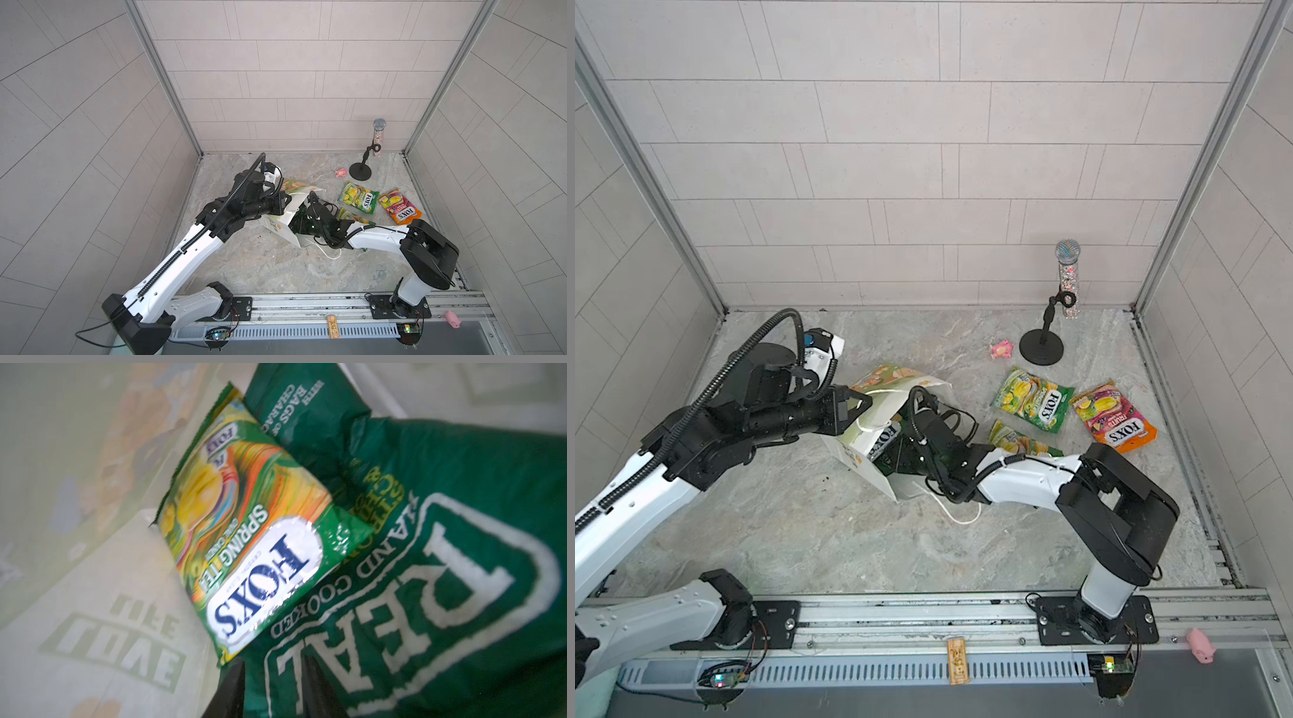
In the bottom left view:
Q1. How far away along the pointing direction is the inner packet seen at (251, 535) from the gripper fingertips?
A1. That'd be 4.4 centimeters.

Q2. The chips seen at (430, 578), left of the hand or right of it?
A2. Right.

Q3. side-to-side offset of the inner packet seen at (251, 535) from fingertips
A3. 1.1 centimeters left, roughly.

